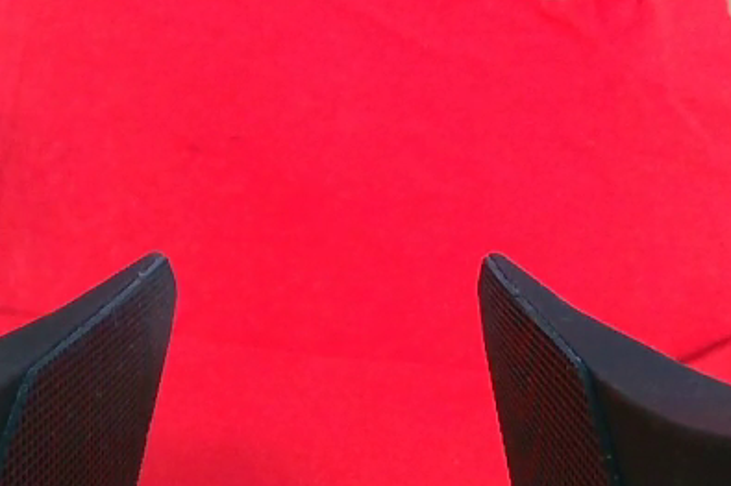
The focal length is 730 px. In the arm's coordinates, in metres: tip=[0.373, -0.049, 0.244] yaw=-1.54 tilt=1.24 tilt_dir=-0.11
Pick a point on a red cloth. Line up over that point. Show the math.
Red cloth: pixel (193, 74)
Where the gripper would land: (165, 359)
Gap right in the image ≈ 0.003 m
Gap up in the image ≈ 0.151 m
Image right, in the arm's axes = (cos(yaw), sin(yaw)) = (cos(-1.54), sin(-1.54)) = (0.031, -1.000)
Image up, in the arm's axes = (-sin(yaw), cos(yaw)) = (1.000, 0.031)
Move = gap right × image right + gap up × image up = 0.003 × (0.031, -1.000) + 0.151 × (1.000, 0.031) = (0.151, 0.002) m
New position = tip + move = (0.373, -0.049) + (0.151, 0.002) = (0.524, -0.047) m
Length of the move = √(0.151² + 0.002²) = 0.151 m
Lined up before moving (within 0.02 m)? 0.151 ≥ 0.02, so no
